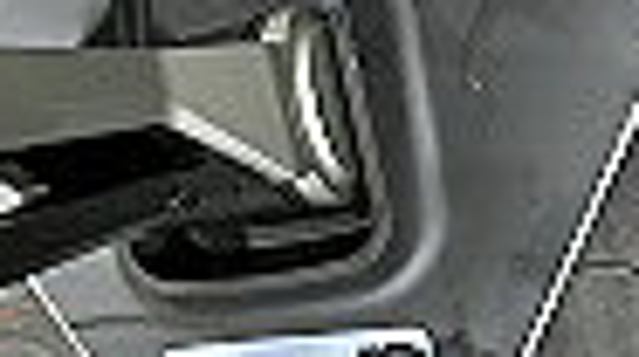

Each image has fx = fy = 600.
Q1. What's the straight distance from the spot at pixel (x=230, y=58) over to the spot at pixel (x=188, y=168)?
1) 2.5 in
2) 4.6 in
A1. 1

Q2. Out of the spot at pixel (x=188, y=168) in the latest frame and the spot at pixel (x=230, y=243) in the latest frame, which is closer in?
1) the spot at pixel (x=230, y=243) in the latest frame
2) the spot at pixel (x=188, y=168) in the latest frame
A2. 2

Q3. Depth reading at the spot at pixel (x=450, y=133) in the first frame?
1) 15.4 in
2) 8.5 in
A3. 1

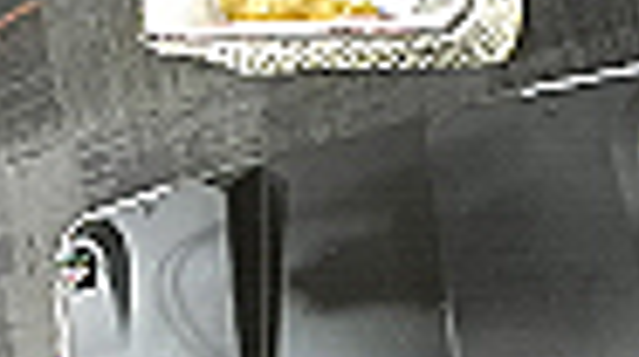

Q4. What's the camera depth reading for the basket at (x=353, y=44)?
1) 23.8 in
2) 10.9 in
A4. 1

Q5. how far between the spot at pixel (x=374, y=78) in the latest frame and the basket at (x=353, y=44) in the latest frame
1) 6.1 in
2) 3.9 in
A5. 1

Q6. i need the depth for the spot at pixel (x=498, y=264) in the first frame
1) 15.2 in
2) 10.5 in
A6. 1

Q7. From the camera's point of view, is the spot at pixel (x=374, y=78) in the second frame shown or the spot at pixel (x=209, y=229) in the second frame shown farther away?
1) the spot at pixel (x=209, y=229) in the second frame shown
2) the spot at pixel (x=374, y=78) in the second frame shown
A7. 2

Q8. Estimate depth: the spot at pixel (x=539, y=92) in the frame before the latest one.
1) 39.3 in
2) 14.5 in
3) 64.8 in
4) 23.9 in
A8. 2

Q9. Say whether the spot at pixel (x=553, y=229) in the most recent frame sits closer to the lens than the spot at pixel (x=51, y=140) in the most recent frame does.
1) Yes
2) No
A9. 1

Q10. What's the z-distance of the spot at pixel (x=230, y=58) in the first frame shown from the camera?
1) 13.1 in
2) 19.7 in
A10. 1

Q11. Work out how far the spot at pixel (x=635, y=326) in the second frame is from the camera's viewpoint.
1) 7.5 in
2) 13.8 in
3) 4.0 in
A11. 2

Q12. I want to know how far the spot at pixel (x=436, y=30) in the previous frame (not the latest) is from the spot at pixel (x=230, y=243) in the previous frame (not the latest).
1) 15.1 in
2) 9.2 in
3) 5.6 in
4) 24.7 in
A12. 2

